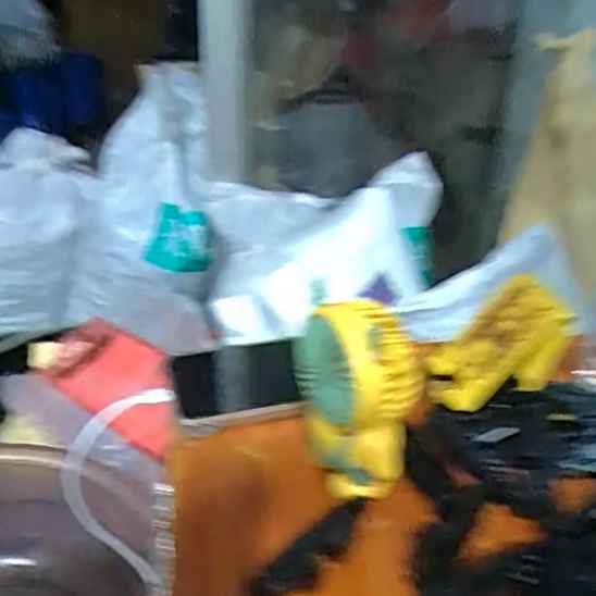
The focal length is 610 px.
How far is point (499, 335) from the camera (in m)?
0.372
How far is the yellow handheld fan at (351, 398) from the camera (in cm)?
33.1
